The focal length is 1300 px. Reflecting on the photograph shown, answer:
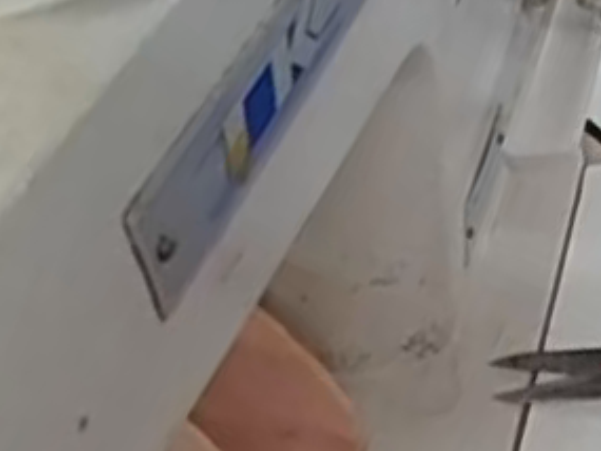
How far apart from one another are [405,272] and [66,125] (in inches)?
8.85

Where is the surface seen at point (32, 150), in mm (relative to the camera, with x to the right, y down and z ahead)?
(-38, -11, 186)

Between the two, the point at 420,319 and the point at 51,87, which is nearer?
the point at 51,87

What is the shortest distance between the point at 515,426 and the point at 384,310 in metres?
0.056

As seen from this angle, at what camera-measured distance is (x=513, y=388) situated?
42.2cm

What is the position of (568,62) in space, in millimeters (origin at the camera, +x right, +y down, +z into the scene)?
(97, -60, 465)

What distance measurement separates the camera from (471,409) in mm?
419

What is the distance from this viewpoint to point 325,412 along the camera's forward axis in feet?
1.314

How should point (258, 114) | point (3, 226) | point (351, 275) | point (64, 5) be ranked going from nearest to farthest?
point (3, 226) → point (64, 5) → point (258, 114) → point (351, 275)

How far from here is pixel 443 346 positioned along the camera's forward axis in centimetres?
43.1

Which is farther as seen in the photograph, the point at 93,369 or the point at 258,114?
the point at 258,114

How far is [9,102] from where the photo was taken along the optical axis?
0.190 meters

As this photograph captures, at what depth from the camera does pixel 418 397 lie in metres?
0.427

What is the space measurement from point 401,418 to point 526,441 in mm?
41

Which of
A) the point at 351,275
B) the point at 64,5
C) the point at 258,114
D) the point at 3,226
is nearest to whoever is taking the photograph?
the point at 3,226

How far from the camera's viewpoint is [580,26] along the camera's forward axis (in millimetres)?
449

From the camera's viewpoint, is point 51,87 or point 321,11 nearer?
point 51,87

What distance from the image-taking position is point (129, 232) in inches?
7.99

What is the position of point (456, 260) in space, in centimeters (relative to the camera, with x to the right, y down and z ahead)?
(5.2, 1.2, 43.2)

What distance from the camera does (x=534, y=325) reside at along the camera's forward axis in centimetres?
44.0

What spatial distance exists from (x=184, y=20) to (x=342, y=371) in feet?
0.745

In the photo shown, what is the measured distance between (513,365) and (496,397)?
0.014 meters

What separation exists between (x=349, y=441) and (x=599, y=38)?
6.49 inches
